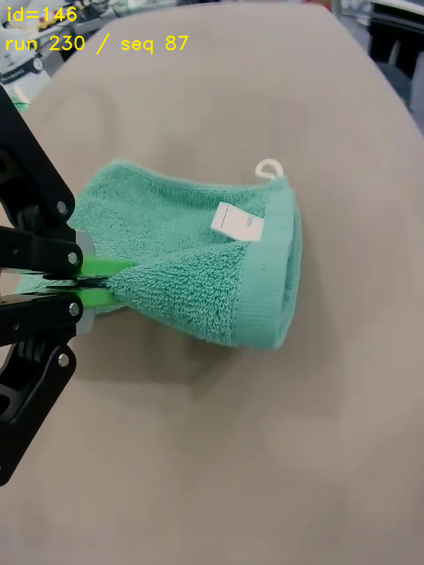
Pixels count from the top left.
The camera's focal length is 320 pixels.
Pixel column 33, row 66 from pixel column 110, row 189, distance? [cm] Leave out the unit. 74.1
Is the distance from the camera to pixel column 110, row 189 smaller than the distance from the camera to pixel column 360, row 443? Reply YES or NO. NO
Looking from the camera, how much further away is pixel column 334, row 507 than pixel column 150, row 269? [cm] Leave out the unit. 2.3
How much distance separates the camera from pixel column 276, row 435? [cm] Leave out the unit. 17.9
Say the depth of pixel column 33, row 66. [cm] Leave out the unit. 61.5
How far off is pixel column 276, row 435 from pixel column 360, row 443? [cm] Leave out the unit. 5.6
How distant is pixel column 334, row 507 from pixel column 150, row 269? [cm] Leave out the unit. 17.7
